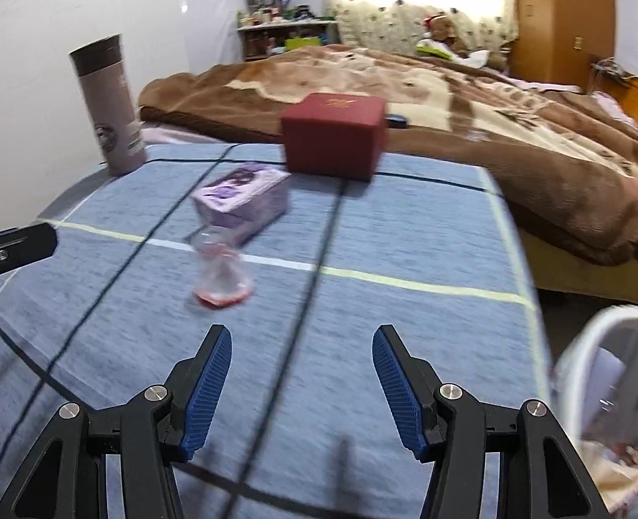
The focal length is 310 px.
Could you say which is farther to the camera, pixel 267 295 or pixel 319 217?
pixel 319 217

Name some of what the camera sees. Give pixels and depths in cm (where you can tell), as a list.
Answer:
- small clear plastic cup (221,270)
- red box (334,134): 28.2 cm
- lilac carton (246,199): 23.1 cm

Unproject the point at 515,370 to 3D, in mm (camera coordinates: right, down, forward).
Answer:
(121, 67, 152)

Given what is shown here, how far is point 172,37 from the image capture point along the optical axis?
48.90 inches

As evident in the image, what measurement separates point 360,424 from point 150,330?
0.478 ft

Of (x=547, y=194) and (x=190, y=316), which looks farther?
(x=547, y=194)

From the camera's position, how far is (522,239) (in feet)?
1.609

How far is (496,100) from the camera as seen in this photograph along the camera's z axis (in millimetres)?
815

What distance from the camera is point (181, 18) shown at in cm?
125.3

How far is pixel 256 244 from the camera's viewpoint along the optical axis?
24.3cm

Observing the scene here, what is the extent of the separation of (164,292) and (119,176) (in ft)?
0.887

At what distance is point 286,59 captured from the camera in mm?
1110

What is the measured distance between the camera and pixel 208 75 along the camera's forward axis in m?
0.750

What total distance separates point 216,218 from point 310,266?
81 mm

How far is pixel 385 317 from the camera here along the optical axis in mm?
190

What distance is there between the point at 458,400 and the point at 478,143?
565mm

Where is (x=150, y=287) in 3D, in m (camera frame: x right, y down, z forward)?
(-0.127, 0.022, 0.210)

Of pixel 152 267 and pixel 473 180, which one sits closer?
pixel 152 267
